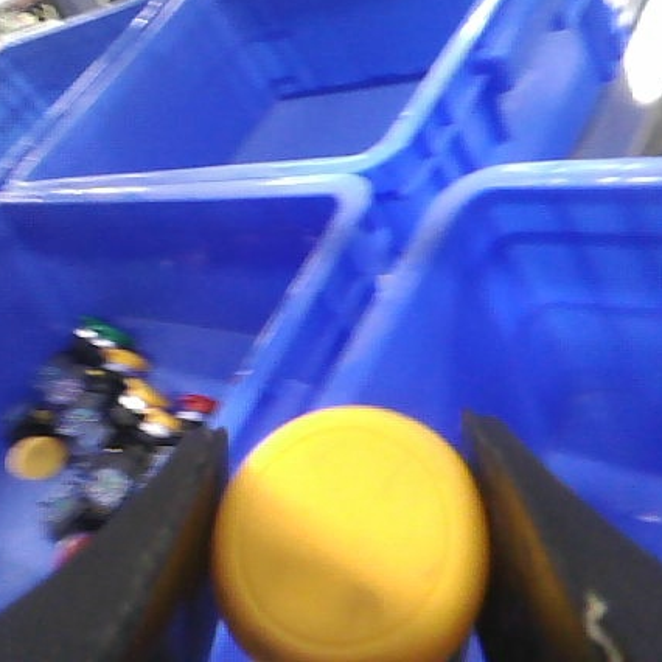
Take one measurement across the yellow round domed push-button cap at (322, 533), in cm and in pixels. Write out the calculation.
Physical span ≈ 3.4 cm
Opposite edges: (215, 533), (487, 533)
Span in pixels = 487 - 215 = 272 px
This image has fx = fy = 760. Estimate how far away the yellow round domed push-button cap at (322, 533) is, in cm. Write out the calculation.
Depth = focal length · physical span / span in pixels = 760 · 3.4 / 272 = 9.5 cm
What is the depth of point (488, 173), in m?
0.326
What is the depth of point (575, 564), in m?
0.075
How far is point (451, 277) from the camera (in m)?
0.323
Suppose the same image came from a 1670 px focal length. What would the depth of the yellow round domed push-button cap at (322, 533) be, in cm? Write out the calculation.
Depth = focal length · physical span / span in pixels = 1670 · 3.4 / 272 = 20.9 cm
